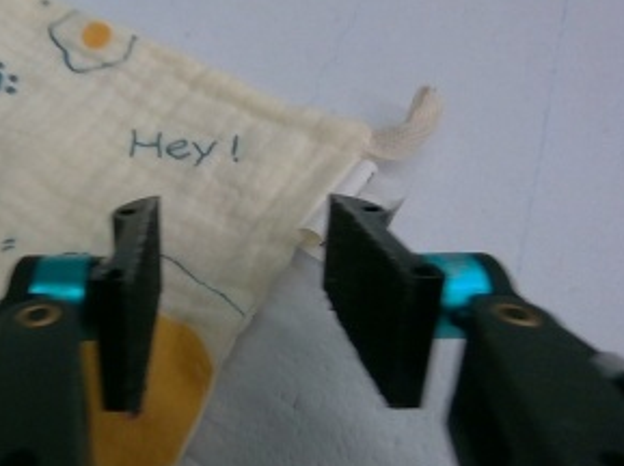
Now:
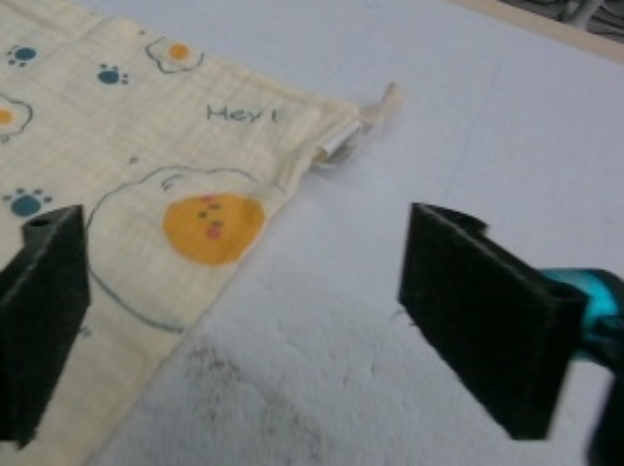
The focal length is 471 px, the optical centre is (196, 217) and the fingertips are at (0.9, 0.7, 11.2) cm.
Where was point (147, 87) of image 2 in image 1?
[44, 98]
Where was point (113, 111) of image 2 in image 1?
out of view
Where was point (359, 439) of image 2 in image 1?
out of view
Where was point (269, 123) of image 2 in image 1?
[226, 162]
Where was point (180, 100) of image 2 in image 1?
[91, 121]
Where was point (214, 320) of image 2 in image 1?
out of view
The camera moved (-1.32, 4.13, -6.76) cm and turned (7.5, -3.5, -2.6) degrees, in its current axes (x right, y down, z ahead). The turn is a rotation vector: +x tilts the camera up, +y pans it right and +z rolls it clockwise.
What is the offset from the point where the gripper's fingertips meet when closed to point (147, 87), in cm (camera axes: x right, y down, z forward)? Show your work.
In image 1: (44, 98)
Lens distortion: small
Corrected for the turn = (44, 98) rotated by (-7.5, 3.5, 2.6) degrees = (82, 157)
Disparity in y = 157 - 87 = 70 px
Pixels from centre = 157 - 217 = -60 px
Depth = (focal length * move down - pixels from centre * move ahead) / disparity = (471 * 4.13 - (-60) * (-6.76)) / 70 = (1945.23 - 405.6) / 70 = 1539.63 / 70 = 22.0 cm
Right of the camera = (x - centre x) * depth / focal length = (147 - 196) * 22.0 / 471 = -2.3 cm
Down from the camera = (y - centre y) * depth / focal length = (87 - 217) * 22.0 / 471 = -6.1 cm
From the fingertips = (right, down, depth) - fingertips = (-2.3, -6.1, 22.0) - (0.9, 0.7, 11.2) = (-3.2, -6.8, 10.8) cm
If I closed now, would that point be between the fingertips? no
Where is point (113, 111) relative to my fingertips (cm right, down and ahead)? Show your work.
In image 1: out of view, so can't triangulate
Depth by eye: about 21.3 cm
Right of the camera = (x - centre x) * depth / focal length = (113 - 196) * 21.3 / 471 = -3.8 cm
Down from the camera = (y - centre y) * depth / focal length = (111 - 217) * 21.3 / 471 = -4.8 cm
From the fingertips = (right, down, depth) - fingertips = (-3.8, -4.8, 21.3) - (0.9, 0.7, 11.2) = (-4.7, -5.5, 10.1) cm
If I closed now, would that point be between the fingertips? no
